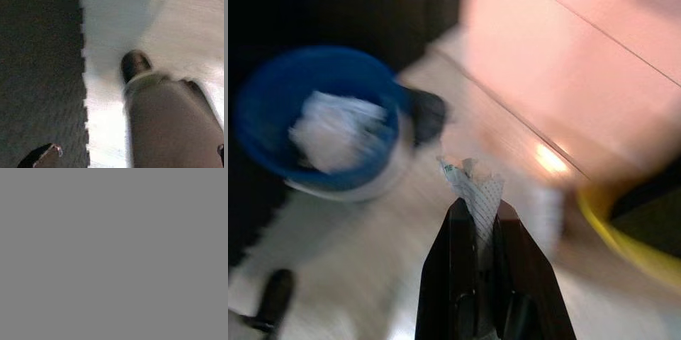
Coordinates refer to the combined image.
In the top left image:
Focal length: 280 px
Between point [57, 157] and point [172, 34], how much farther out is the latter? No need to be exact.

47 cm.

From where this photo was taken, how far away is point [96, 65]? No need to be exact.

60 cm.

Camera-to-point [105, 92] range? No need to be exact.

64 cm.

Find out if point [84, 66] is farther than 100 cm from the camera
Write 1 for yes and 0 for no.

0

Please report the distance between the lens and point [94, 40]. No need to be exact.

60 cm.

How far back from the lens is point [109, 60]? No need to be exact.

60 cm.

